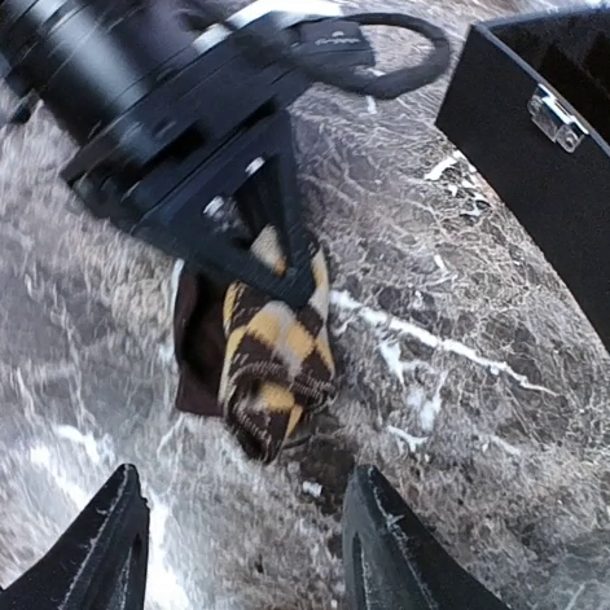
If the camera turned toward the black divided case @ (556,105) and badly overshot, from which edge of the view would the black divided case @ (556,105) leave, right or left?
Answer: Left
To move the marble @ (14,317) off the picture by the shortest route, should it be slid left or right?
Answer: Left
